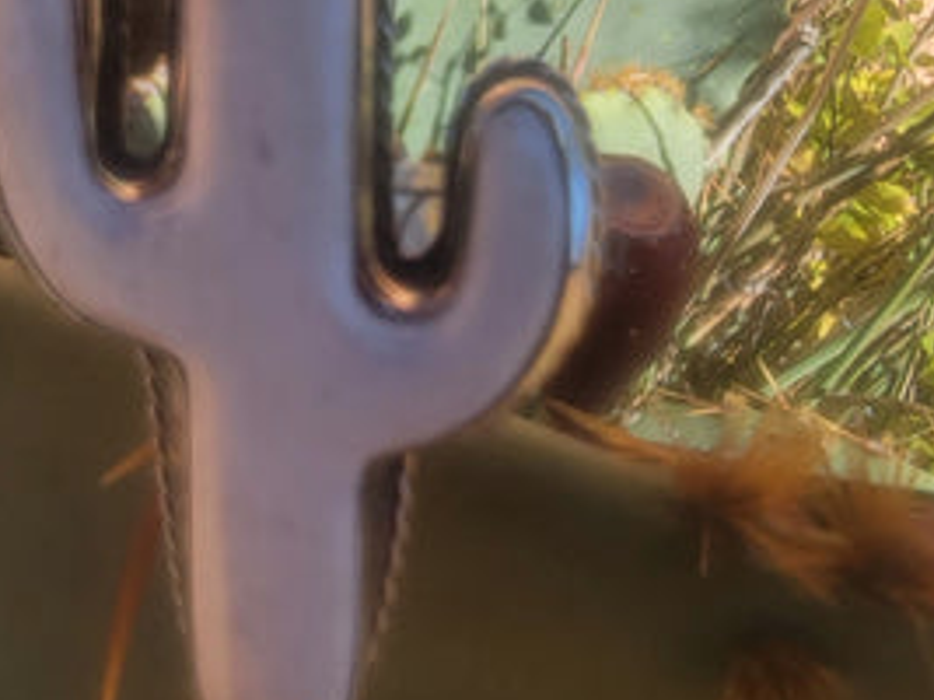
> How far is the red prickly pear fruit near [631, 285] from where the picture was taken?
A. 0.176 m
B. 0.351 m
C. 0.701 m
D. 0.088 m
B
